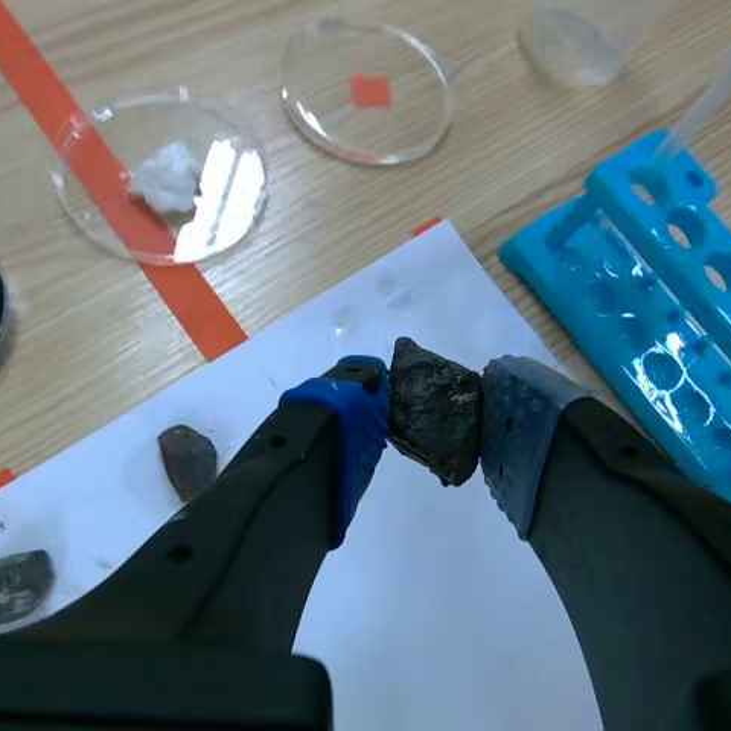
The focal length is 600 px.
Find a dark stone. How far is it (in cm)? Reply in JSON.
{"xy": [434, 395], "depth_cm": 14.4}
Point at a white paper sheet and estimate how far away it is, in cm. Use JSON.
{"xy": [439, 628], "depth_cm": 23.0}
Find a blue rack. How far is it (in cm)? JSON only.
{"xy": [664, 323], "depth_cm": 28.8}
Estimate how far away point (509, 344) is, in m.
0.278
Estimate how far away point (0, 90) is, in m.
0.262
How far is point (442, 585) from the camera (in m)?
0.236
